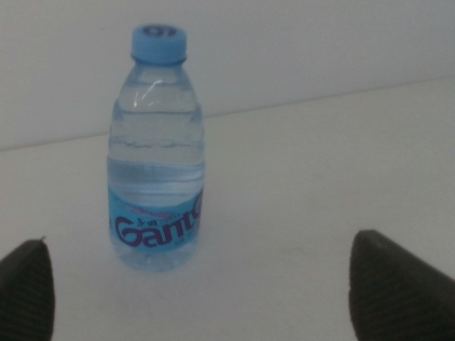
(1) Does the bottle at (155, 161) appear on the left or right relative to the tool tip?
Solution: I'm going with left.
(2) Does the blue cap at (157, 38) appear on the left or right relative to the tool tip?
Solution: I'm going with left.
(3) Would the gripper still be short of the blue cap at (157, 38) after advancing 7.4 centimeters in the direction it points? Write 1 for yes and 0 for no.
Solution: 1
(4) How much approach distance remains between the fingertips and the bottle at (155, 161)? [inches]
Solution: 6.8 inches ahead.
